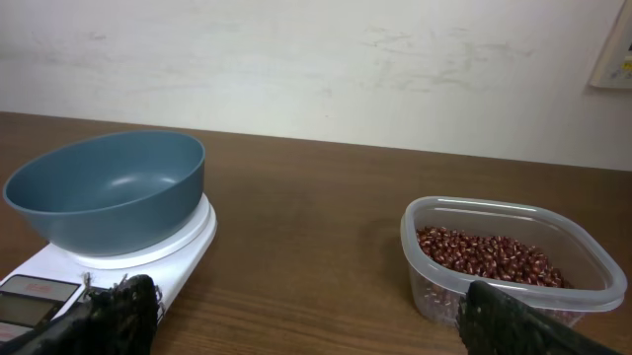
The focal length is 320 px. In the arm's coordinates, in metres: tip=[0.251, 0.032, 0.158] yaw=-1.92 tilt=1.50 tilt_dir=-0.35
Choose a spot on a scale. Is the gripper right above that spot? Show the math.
Scale: at (42, 289)
Spot straight below the gripper: below the picture
Gap right in the picture: about -0.234 m
Gap up in the picture: about 0.125 m
Picture right, in the arm's axes = (cos(yaw), sin(yaw)) = (cos(-1.92), sin(-1.92)) = (-0.342, -0.940)
Picture up, in the arm's axes = (-sin(yaw), cos(yaw)) = (0.940, -0.342)
Move = gap right * picture right + gap up * picture up = -0.234 * (-0.342, -0.940) + 0.125 * (0.940, -0.342) = (0.198, 0.177) m
New position = tip + move = (0.251, 0.032) + (0.198, 0.177) = (0.449, 0.209) m
Length of the move = sqrt(0.198^2 + 0.177^2) = 0.266 m
Lined up (within 0.02 m)? 0.266 >= 0.02, so no
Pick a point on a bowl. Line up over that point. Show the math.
Bowl: at (106, 193)
Spot straight below the gripper: below the picture
Gap right in the picture: about -0.239 m
Gap up in the picture: about 0.242 m
Picture right, in the arm's axes = (cos(yaw), sin(yaw)) = (cos(-1.92), sin(-1.92)) = (-0.342, -0.940)
Picture up, in the arm's axes = (-sin(yaw), cos(yaw)) = (0.940, -0.342)
Move = gap right * picture right + gap up * picture up = -0.239 * (-0.342, -0.940) + 0.242 * (0.940, -0.342) = (0.309, 0.142) m
New position = tip + move = (0.251, 0.032) + (0.309, 0.142) = (0.560, 0.174) m
Length of the move = sqrt(0.309^2 + 0.142^2) = 0.340 m
Lined up before the move (within 0.02 m)? 0.340 >= 0.02, so no
